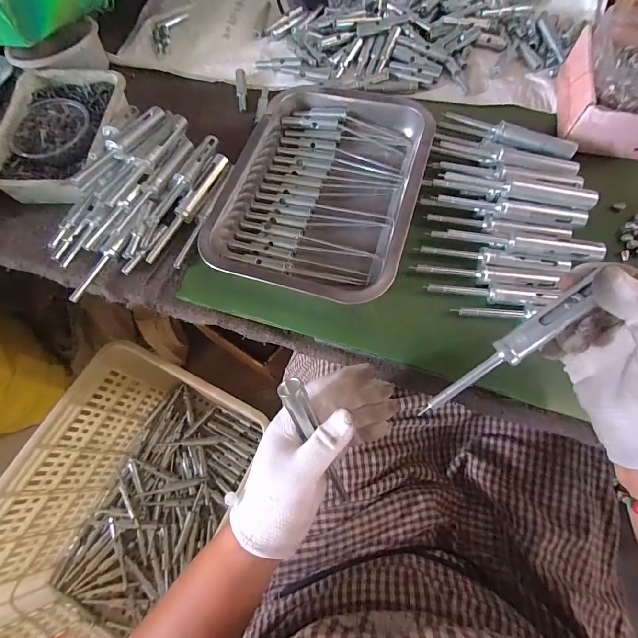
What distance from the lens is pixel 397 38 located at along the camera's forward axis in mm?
455

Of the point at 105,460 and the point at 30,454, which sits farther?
the point at 105,460

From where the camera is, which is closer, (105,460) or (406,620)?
(406,620)

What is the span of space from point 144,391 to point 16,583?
42.3 cm

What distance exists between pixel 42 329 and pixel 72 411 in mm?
393

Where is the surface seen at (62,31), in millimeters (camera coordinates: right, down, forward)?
(-339, -380, 477)

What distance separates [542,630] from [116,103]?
2.321ft

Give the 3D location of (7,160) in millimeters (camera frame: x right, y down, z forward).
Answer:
(-345, -176, 400)

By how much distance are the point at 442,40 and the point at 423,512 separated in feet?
1.852

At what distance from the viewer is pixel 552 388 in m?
0.303

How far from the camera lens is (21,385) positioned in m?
0.835

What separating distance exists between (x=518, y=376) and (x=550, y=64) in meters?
0.420

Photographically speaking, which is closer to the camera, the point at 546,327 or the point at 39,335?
the point at 546,327

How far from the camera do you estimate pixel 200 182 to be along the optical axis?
1.237 feet

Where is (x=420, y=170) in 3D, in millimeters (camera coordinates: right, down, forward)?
(100, -147, 355)

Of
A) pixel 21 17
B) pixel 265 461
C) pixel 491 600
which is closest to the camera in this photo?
pixel 265 461

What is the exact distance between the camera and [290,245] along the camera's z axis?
0.359m

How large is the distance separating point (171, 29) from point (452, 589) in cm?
76.4

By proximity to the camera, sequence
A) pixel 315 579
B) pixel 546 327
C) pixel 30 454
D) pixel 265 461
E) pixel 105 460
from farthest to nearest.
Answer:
pixel 105 460 → pixel 30 454 → pixel 315 579 → pixel 265 461 → pixel 546 327

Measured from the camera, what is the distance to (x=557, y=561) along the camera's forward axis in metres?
0.358

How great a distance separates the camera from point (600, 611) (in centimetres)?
34.9

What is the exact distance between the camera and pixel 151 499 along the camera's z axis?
813 mm

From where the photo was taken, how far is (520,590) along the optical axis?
0.352 metres
